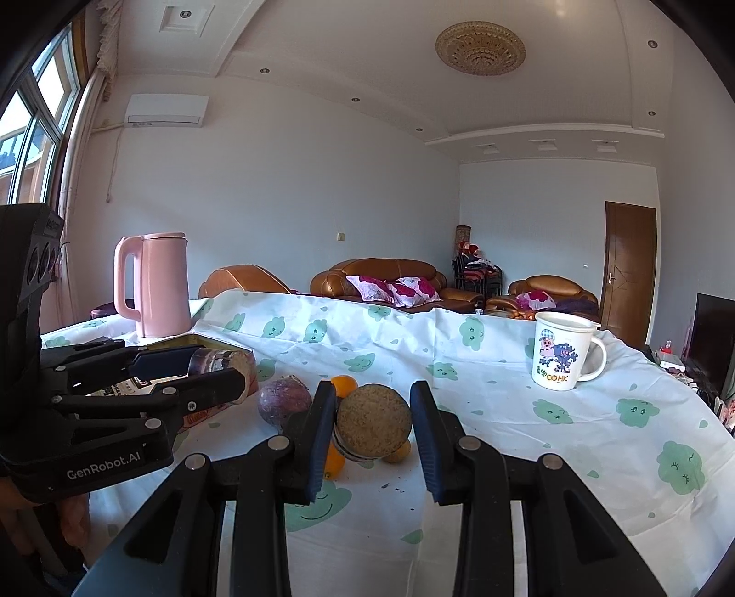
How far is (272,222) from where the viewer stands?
2.56 m

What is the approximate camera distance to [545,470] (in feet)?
0.20

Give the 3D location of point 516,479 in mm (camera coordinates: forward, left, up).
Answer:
(63, -42, -47)

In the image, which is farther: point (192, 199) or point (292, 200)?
point (292, 200)

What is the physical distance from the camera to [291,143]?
2497 millimetres

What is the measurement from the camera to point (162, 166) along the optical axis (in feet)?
5.57

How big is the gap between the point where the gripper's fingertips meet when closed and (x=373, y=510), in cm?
9.6

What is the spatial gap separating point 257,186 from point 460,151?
11.009 feet

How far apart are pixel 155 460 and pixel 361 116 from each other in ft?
12.81

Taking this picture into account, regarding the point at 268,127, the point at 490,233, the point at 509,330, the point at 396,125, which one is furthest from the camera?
the point at 490,233

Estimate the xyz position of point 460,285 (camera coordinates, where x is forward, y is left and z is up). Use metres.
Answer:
(4.199, -1.375, 0.474)

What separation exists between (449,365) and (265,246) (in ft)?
8.39

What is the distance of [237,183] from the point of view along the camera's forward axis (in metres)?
2.23

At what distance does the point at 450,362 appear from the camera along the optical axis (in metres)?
0.43

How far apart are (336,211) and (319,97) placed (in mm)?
1476

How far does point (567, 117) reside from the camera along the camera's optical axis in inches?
86.10

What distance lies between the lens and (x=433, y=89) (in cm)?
236.1

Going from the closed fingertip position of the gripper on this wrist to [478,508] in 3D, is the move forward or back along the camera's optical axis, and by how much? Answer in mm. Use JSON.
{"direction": "back", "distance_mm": 78}

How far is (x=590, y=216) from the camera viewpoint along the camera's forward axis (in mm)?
2998

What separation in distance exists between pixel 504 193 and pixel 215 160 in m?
4.17

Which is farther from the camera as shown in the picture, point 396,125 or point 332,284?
point 396,125

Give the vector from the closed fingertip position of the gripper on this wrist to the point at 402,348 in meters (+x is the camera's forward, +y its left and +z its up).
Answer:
(0.342, -0.051, -0.018)

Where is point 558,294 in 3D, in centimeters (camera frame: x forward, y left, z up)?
(313.9, -248.9, 29.1)

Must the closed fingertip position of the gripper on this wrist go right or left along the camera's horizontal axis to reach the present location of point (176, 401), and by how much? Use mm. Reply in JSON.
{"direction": "left", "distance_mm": 87}

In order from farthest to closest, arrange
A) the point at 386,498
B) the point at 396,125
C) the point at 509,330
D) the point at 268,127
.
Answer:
the point at 396,125 → the point at 268,127 → the point at 509,330 → the point at 386,498

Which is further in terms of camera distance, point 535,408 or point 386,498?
point 535,408

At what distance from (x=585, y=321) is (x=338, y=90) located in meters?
3.40
